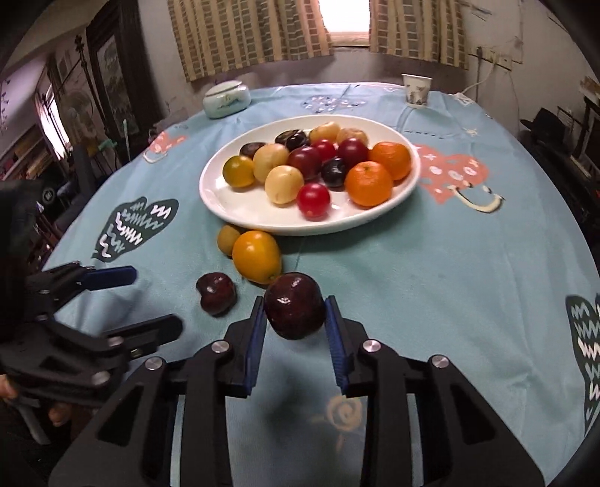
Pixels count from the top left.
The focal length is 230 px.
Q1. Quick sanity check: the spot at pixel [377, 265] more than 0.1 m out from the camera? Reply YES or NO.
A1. YES

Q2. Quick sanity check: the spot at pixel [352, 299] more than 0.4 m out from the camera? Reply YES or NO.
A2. NO

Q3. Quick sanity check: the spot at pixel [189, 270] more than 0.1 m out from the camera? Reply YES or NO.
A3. YES

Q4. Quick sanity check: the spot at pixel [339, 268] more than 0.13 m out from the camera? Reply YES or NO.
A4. YES

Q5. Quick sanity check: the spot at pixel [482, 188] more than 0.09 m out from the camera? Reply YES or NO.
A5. YES

